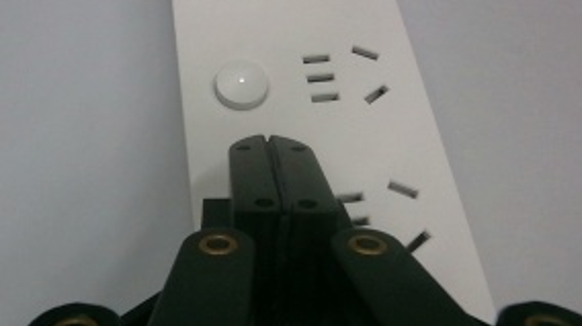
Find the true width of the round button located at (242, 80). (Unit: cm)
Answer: 1.4 cm
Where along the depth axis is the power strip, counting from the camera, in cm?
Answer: 12.7 cm
